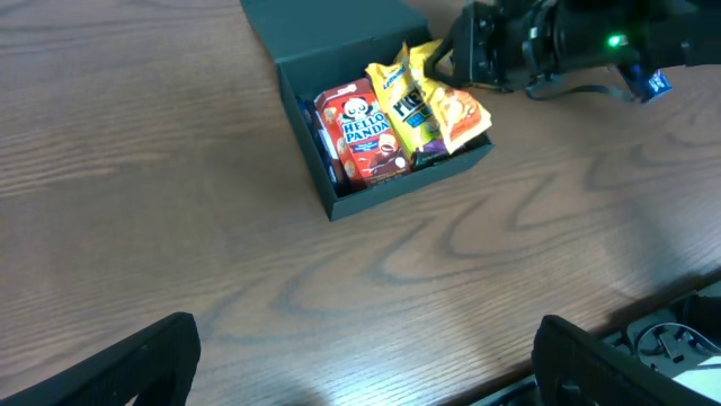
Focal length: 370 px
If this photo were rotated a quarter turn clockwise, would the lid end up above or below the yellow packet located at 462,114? Above
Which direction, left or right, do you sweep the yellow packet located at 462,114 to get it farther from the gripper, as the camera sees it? Right
